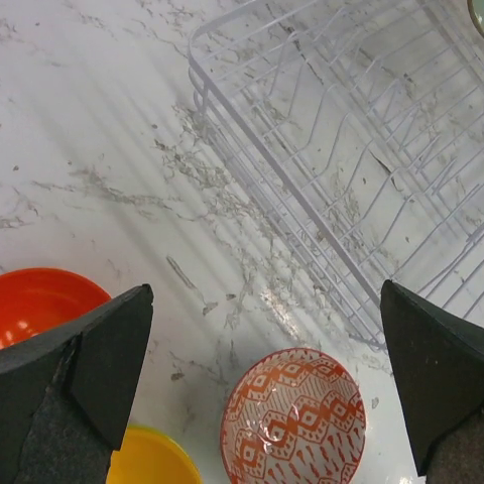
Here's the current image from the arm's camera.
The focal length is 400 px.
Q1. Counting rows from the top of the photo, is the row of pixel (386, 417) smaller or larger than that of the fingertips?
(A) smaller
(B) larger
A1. B

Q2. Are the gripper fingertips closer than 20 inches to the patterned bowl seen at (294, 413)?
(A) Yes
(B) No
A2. A

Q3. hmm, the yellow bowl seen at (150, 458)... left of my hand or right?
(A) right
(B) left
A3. B

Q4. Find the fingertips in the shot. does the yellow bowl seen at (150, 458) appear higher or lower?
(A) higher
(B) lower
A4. B

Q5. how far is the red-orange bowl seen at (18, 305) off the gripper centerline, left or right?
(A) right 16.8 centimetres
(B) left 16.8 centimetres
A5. B

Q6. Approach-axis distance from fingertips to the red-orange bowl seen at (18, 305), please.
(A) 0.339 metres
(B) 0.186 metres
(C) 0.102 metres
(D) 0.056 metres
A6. D

